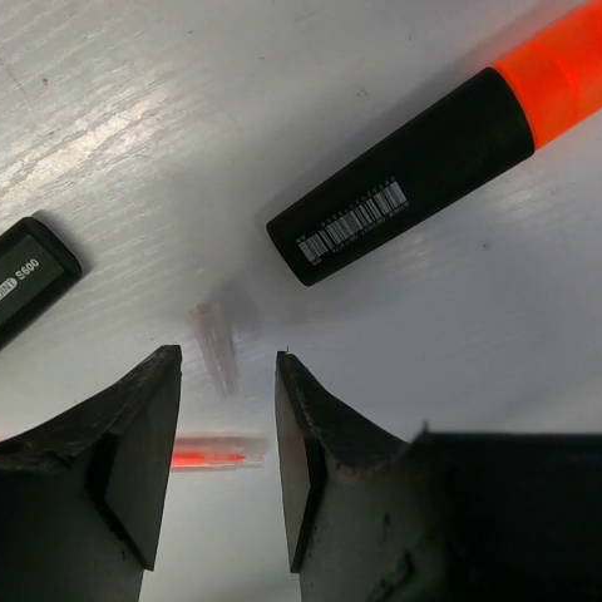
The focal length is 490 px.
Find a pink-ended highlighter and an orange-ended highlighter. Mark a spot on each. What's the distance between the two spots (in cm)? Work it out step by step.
Pink-ended highlighter: pixel (23, 272), depth ≈ 14.3 cm
Orange-ended highlighter: pixel (586, 62), depth ≈ 12.1 cm
Difference across the image ≈ 15.8 cm
Depth difference = 14.3 - 12.1 = 2.2 cm
Straight-line distance = √(difference across the image² + depth difference²) = √(15.8² + 2.2²) = 16.0 cm
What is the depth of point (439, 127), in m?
0.129
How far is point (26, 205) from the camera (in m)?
0.147
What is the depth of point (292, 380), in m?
0.114
